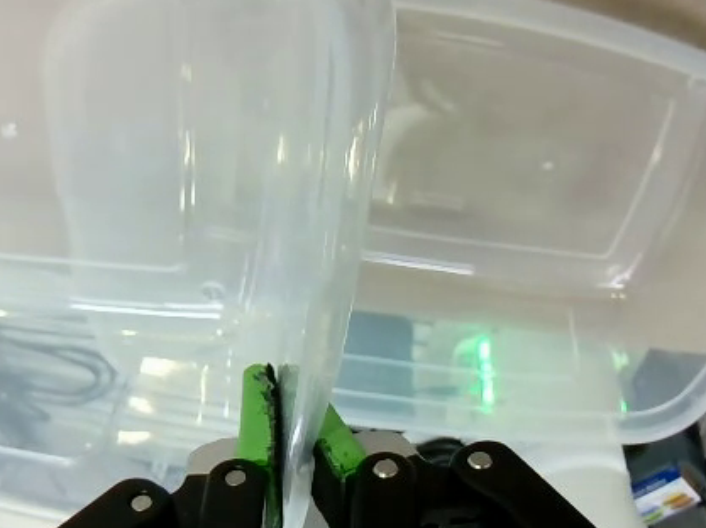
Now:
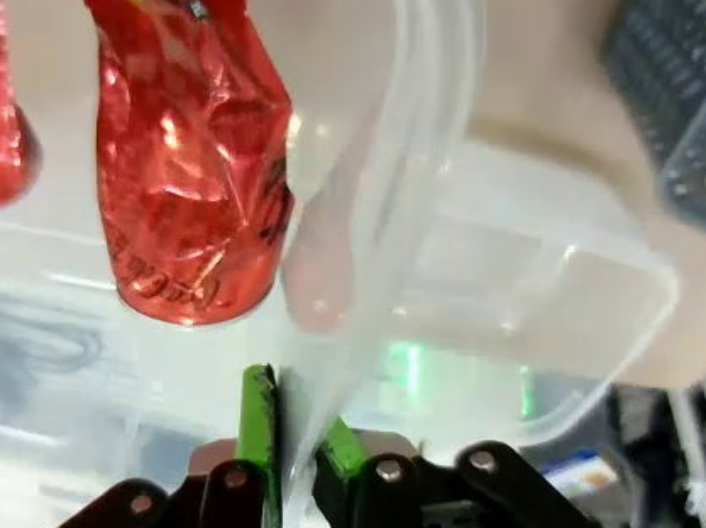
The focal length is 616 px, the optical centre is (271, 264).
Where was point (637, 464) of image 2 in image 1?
out of view
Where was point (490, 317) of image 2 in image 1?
[588, 274]
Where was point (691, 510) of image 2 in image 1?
out of view
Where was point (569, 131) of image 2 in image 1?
out of view
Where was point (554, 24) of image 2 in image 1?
out of view
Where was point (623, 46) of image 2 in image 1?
out of view
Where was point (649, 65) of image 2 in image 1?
out of view
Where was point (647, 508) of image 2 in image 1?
out of view
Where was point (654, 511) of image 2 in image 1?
out of view
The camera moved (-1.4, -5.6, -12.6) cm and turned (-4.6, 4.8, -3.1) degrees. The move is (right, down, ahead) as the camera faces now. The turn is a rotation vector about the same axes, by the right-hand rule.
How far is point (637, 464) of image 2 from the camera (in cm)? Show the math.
In image 1: out of view, so can't triangulate
Depth ≈ 203.8 cm
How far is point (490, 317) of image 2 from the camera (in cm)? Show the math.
In image 1: (588, 274)
Lens distortion: too large to triangulate
Depth ≈ 48.4 cm
